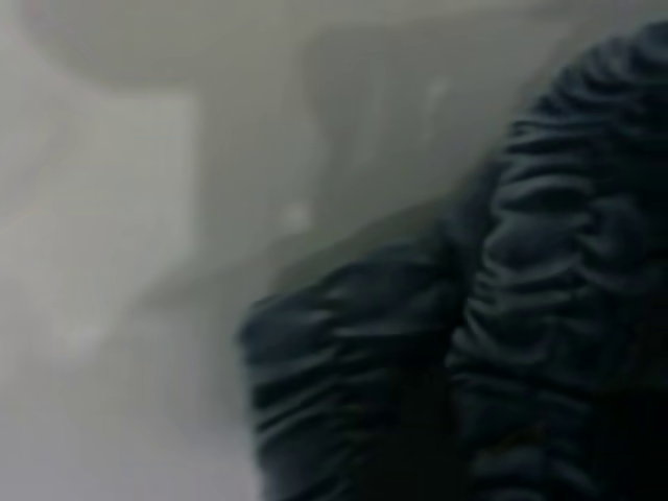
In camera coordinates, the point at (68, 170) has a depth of 11.3cm.
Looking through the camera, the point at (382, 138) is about 12.6cm away.
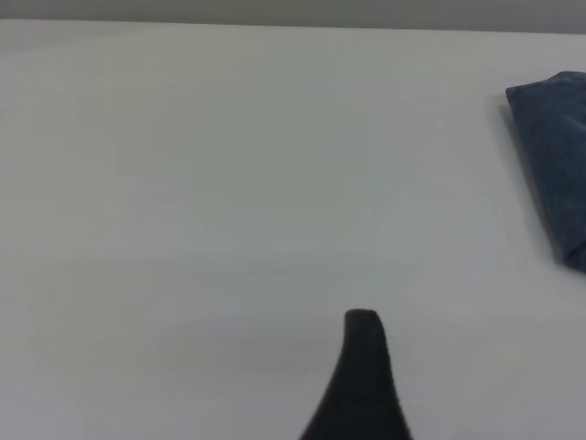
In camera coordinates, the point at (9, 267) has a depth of 48.0cm.
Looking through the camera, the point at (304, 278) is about 48.4cm away.
